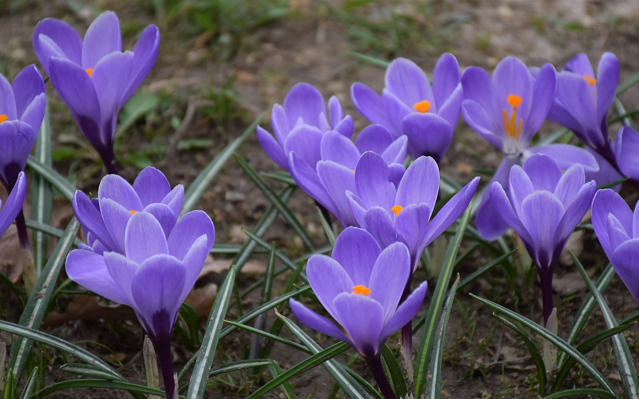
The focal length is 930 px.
closer one? the spot at pixel 155,117 / the purple petal at pixel 360,320
purple petal at pixel 360,320

Say the depth of the open crocus bloom at pixel 512,124. [inches] Just the number.
15.9

Estimate depth: the clump of crocus at pixel 145,261. [inches] Just the number.
12.0

Please estimate how far the purple petal at pixel 360,320 lies from the flower center at pixel 512,120. [inches] Just the number.
5.6

